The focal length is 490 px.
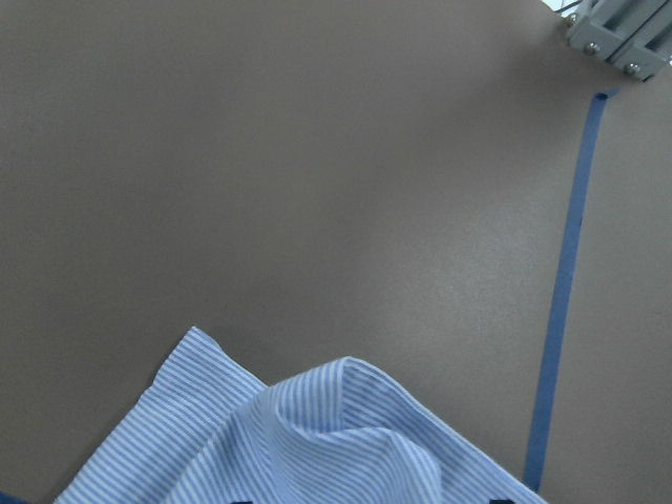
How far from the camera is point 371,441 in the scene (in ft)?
0.65

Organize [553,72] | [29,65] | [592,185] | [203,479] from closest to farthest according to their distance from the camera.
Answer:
[203,479] < [29,65] < [592,185] < [553,72]

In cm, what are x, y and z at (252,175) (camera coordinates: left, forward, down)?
(4.5, 26.0, -4.2)

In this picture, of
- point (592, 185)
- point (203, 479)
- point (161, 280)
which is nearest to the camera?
point (203, 479)

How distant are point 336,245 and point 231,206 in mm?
58

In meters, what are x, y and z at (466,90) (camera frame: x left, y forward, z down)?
(-0.084, 0.314, -0.106)

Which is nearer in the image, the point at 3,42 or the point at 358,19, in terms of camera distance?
the point at 3,42

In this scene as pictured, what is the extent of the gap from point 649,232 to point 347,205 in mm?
195

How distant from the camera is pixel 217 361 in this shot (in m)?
0.22

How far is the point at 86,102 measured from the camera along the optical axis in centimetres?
25.4

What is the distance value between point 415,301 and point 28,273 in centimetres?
18.3

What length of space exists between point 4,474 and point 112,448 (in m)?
0.04

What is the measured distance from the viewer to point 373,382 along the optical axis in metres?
0.21

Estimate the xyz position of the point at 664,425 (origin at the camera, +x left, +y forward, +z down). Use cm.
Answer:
(-17.6, 26.1, 9.2)

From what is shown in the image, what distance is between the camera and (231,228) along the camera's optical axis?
247mm

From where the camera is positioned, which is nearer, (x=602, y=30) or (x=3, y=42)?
(x=3, y=42)

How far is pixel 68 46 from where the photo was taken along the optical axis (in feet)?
0.86

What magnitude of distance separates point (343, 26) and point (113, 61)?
0.14 metres

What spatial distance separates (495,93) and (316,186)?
14.2 cm

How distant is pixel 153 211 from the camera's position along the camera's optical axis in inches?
9.49

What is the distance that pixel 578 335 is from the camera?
26.9 centimetres

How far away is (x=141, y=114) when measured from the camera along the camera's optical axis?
0.26 meters

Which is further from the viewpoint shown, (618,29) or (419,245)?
(618,29)
